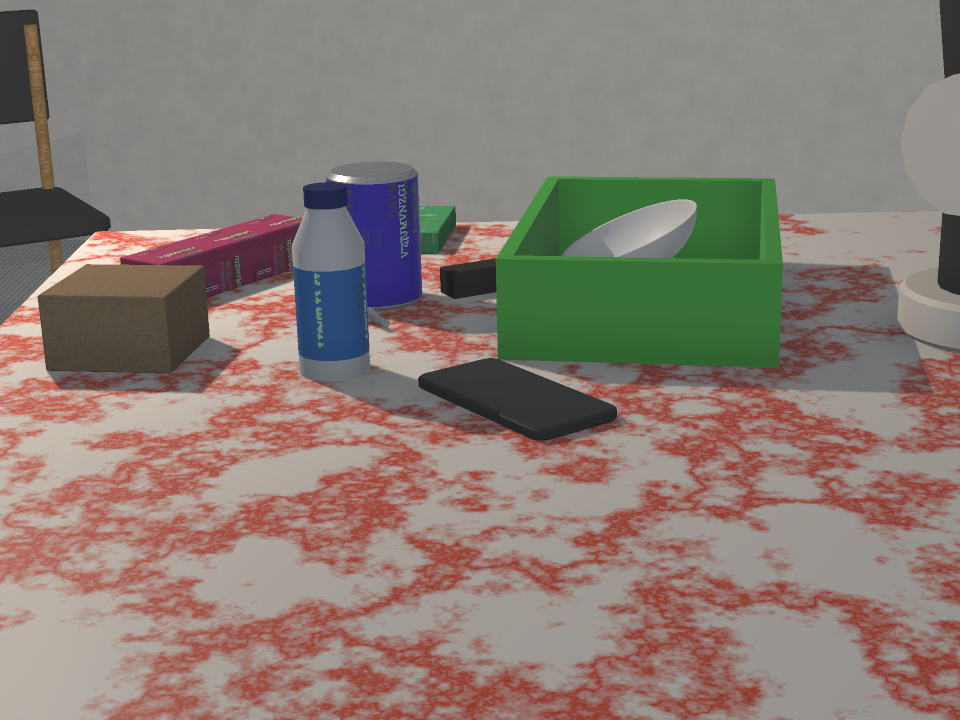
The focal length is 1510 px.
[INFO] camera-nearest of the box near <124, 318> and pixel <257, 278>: The box near <124, 318>
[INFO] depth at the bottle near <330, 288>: 1.04 meters
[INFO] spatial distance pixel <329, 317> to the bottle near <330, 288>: 0.02 meters
